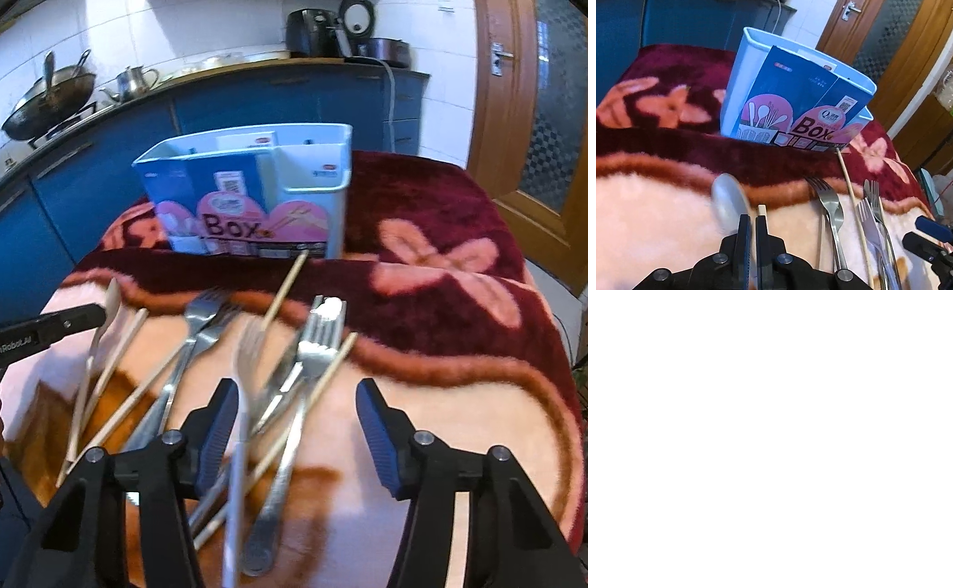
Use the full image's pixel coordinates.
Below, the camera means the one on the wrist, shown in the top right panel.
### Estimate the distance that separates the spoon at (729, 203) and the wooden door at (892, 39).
62.0 in

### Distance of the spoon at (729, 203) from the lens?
5.7 in

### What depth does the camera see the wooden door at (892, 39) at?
42.3 in

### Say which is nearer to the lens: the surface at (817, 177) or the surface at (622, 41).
The surface at (817, 177)

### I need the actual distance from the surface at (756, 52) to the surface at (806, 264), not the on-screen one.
5.9 in

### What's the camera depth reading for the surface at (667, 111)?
8.6 in

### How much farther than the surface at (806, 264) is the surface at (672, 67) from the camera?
8.7 in

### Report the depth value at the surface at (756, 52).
5.8 in

